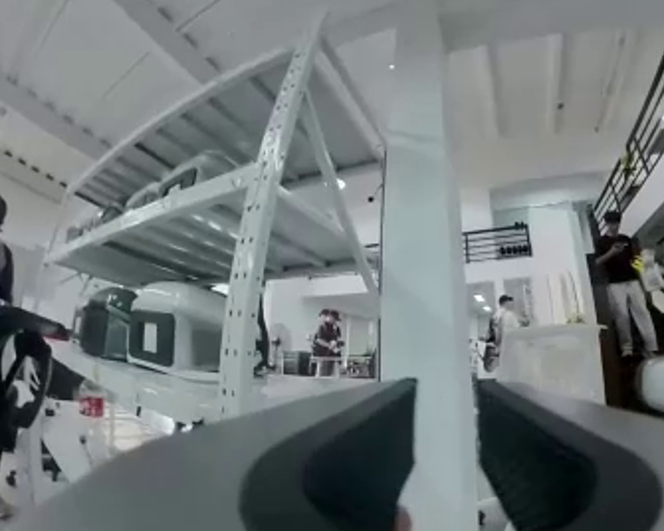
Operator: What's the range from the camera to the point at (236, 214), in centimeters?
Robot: 79.0 centimeters
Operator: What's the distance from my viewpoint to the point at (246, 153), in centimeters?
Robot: 123.3 centimeters
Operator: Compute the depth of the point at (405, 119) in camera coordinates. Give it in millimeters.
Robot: 990 millimeters
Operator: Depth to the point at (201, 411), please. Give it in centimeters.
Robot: 48.2 centimeters
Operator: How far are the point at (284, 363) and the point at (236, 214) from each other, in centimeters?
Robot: 576.1 centimeters
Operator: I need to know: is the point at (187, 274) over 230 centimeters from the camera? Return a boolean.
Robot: false
